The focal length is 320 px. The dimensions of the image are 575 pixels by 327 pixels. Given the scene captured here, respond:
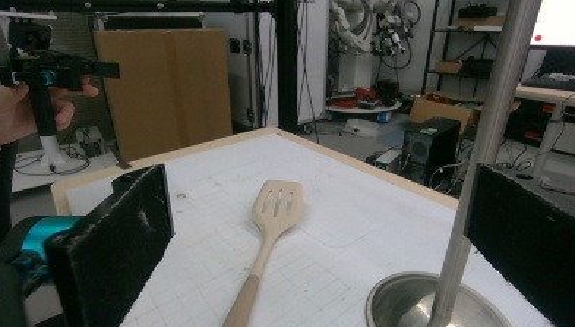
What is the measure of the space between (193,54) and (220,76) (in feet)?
0.736

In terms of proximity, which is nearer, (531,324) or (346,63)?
(531,324)

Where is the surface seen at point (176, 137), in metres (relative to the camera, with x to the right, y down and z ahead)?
(-0.732, -0.174, 2.084)

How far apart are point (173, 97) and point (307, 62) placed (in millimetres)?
1112

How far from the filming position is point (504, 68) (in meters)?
0.221

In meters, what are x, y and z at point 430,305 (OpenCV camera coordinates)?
(0.157, 0.156, 0.348)

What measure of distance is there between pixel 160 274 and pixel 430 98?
279.4 centimetres

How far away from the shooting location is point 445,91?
10.620ft

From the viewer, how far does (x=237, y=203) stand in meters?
0.559

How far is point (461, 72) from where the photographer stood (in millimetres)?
2865

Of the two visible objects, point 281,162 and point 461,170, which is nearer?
point 281,162

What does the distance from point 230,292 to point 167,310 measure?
7.2 centimetres

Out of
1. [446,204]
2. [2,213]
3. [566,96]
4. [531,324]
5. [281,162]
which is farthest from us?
[566,96]

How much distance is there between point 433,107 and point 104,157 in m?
2.467

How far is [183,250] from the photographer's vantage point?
0.447 m

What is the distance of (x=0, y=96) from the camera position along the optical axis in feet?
1.339

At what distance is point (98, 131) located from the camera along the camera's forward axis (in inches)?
90.65

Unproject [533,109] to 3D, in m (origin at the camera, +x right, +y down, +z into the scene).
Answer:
(1.789, -0.394, 2.319)

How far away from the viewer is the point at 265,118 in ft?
5.882

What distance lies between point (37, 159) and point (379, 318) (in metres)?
2.631

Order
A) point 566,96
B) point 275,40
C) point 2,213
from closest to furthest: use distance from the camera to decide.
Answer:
point 2,213, point 566,96, point 275,40

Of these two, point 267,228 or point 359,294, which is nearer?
point 359,294

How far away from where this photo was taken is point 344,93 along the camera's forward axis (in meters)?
3.227
